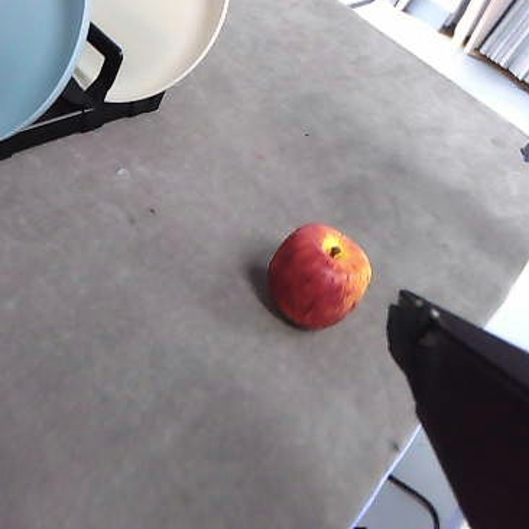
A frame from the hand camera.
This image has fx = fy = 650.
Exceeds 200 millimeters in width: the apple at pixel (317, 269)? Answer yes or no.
no

